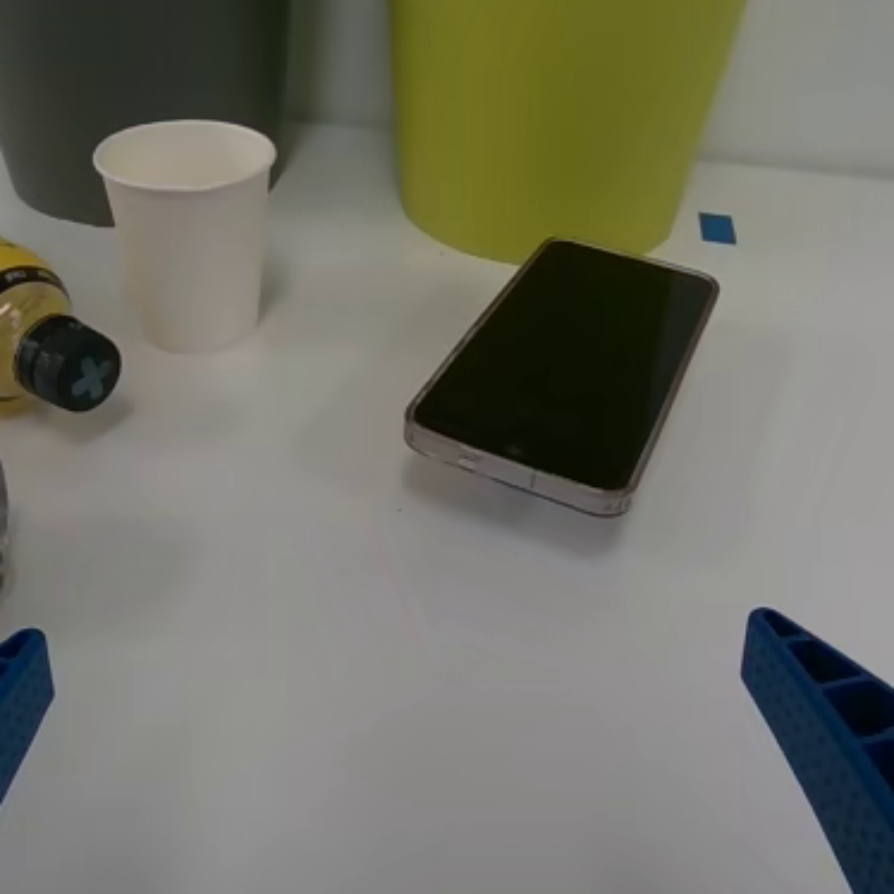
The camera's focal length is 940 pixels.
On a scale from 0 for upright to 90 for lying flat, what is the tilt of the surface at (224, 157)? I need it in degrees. 14°
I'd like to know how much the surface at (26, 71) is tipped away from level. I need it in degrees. 86°
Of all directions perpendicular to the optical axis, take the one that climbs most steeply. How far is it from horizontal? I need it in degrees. 51°
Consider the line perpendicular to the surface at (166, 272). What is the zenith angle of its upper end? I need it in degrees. 80°
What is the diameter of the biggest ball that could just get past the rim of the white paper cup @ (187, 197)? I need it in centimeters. 6.6 centimeters
